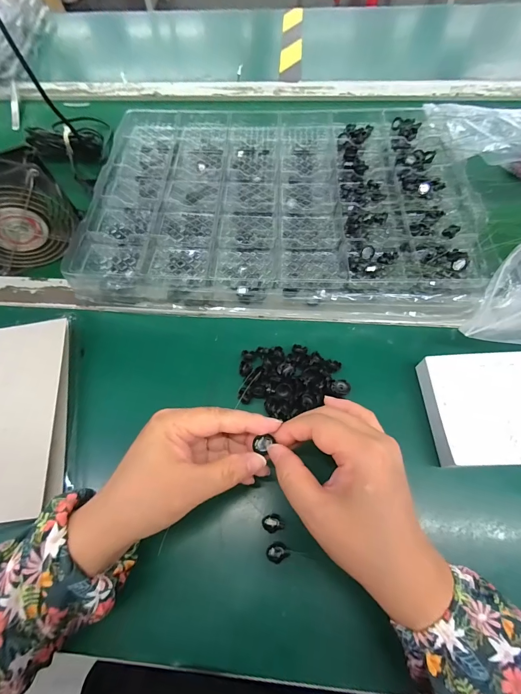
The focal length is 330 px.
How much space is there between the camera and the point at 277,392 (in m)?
0.33

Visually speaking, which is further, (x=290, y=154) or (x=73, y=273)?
(x=290, y=154)

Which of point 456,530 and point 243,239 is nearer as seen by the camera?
point 456,530

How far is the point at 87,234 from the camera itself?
361 millimetres

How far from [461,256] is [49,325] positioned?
425 millimetres

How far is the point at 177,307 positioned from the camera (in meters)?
0.38

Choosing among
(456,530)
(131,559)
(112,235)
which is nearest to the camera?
(131,559)

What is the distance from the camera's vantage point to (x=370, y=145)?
461 millimetres

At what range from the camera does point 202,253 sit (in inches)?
14.61

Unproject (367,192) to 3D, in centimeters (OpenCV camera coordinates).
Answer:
(13.2, -19.0, 40.5)

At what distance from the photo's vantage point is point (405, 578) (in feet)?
0.58

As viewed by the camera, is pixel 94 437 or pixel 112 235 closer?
pixel 94 437

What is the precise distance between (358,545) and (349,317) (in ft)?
0.77

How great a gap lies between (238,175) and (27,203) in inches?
9.78

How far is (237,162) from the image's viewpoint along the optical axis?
0.45 m

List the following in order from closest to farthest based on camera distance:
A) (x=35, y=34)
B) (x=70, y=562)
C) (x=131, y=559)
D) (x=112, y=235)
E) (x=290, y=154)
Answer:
(x=70, y=562) → (x=131, y=559) → (x=112, y=235) → (x=290, y=154) → (x=35, y=34)

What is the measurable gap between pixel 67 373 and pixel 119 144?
0.32 metres

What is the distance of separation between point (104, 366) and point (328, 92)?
58.4 cm

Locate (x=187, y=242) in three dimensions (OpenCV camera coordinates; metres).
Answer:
(-0.084, -0.121, 0.381)

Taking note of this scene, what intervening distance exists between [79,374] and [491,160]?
0.61 m

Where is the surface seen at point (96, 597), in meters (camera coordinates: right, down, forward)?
(-0.100, 0.154, 0.203)

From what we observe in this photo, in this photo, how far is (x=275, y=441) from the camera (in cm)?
22.9

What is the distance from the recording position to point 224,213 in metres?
0.40
